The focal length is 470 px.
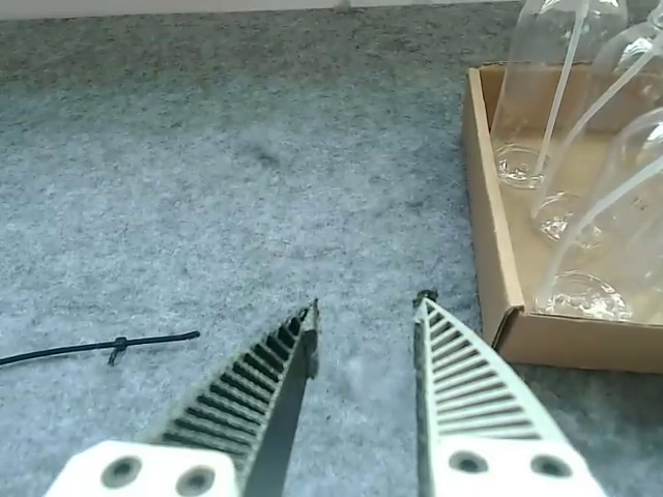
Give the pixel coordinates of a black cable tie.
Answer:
(120,343)

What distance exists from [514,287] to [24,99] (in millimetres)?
346

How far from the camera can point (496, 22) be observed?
355 millimetres

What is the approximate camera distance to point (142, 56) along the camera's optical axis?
1.164 ft

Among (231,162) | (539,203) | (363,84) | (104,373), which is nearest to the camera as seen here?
(104,373)

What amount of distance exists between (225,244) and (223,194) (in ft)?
0.120

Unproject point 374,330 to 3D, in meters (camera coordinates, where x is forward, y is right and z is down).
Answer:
(0.200, 0.018, 0.035)

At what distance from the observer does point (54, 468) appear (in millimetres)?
173

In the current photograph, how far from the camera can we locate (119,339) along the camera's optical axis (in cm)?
20.1

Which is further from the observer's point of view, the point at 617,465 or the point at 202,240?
the point at 202,240

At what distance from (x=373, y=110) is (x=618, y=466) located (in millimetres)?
224

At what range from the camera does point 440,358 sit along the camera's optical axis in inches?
3.81

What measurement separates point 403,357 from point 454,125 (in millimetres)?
156

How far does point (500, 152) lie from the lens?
26.0cm

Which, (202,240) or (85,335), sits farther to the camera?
(202,240)

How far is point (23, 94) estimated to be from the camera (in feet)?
1.092

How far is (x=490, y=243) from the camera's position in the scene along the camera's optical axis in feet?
0.609

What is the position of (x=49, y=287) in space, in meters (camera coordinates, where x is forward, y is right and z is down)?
(0.225, -0.135, 0.019)
